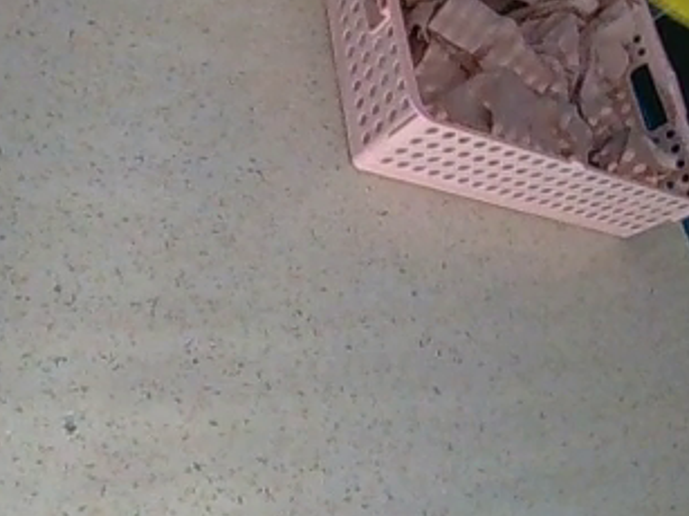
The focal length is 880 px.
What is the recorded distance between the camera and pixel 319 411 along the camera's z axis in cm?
51.6

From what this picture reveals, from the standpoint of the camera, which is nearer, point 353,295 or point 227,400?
point 227,400

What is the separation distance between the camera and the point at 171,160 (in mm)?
524

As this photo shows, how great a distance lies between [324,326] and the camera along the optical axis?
545 millimetres

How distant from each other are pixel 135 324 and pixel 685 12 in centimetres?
40.6

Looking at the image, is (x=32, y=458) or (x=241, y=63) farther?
(x=241, y=63)

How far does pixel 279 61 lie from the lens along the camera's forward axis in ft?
2.038

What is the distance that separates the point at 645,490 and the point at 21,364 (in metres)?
0.471

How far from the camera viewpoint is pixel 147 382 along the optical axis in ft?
1.487

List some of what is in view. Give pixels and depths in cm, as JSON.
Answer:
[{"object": "tabletop", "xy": [99, 326], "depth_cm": 44.9}]

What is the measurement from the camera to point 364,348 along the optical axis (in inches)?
21.97

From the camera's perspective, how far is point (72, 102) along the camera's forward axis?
0.496 m

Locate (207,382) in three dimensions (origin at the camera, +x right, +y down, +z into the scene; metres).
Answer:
(-0.076, 0.068, 0.477)

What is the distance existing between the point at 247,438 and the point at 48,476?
11.5 cm

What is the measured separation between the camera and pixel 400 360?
573mm

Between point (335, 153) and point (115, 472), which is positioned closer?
point (115, 472)

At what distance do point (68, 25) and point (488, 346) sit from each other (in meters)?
0.356

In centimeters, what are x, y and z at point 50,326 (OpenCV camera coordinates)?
(-14.9, 3.5, 43.2)
